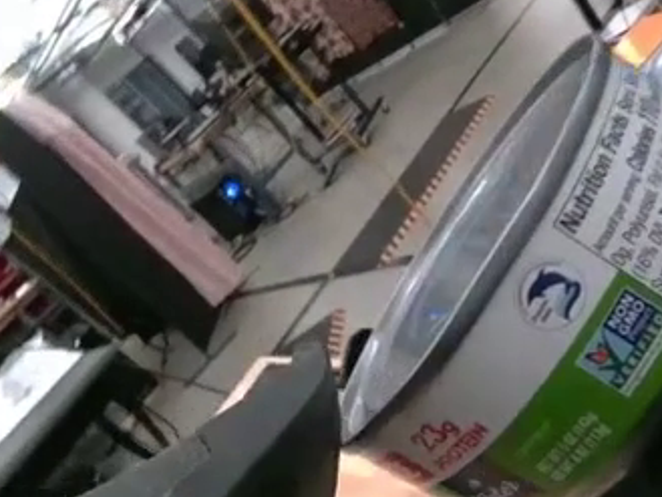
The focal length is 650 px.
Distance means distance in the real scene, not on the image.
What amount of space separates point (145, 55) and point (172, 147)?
2.416ft

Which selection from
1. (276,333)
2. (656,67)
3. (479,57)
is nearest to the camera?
(656,67)

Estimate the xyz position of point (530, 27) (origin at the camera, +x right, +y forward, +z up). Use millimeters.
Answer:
(1395, 4435, 1551)

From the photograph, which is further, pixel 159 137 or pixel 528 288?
pixel 159 137

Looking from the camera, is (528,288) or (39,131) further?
(39,131)

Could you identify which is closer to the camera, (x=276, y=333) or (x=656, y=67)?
(x=656, y=67)

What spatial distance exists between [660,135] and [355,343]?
691 millimetres

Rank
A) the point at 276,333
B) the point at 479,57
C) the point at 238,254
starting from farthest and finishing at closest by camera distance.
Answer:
the point at 238,254 > the point at 479,57 > the point at 276,333

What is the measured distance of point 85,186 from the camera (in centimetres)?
412.8

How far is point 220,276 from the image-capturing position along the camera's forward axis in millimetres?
4532

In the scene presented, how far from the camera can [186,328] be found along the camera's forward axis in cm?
420.9

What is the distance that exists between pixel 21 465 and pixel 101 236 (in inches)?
125.49

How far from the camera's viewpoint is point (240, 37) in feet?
16.371

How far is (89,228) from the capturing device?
4056 millimetres

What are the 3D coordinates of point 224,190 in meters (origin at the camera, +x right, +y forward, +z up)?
(-0.829, 5.426, 0.464)

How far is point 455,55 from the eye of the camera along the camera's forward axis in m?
5.221

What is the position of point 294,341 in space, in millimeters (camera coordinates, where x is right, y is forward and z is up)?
(-169, 3323, -466)

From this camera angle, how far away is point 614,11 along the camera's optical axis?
330.2cm

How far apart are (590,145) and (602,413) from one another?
0.116 ft

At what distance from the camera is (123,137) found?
17.595ft

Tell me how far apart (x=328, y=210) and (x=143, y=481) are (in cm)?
450.1

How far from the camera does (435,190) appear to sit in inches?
137.56

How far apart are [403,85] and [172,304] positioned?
281.7cm
